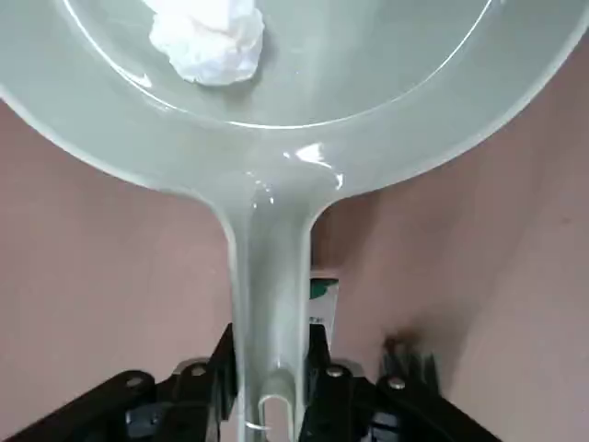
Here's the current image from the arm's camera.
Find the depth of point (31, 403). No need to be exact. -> About 27 centimetres.
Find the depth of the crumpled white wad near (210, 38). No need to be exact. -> About 16 centimetres.
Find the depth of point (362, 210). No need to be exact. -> About 19 centimetres.
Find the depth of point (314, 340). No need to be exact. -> About 13 centimetres.
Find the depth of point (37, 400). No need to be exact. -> About 27 centimetres.
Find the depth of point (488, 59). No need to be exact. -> About 14 centimetres.
